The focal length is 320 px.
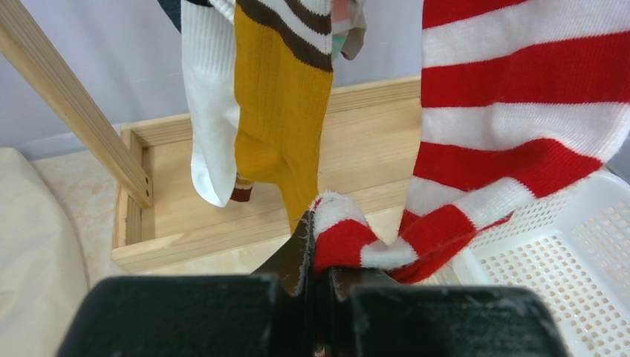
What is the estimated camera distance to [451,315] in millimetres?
31

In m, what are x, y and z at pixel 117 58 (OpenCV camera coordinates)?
(-0.309, -0.184, 0.485)

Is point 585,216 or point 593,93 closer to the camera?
point 593,93

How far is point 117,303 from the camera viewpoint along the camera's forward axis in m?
0.03

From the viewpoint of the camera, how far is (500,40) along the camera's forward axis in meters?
0.10

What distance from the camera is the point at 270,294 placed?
33 mm

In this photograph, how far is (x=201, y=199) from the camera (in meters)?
0.49

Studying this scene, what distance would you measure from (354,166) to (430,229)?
1.488 ft

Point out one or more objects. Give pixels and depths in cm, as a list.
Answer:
- red-white striped sock [512,111]: 9.7 cm

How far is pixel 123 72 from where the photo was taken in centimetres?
50.6

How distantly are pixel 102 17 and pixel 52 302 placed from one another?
37.0 centimetres

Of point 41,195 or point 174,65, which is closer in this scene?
point 41,195

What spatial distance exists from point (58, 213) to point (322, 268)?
505 mm

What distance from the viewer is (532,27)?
0.09 m

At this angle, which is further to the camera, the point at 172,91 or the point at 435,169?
the point at 172,91

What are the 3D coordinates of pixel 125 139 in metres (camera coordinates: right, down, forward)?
(-0.299, -0.060, 0.490)

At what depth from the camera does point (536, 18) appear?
89mm

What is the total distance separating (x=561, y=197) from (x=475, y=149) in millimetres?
432
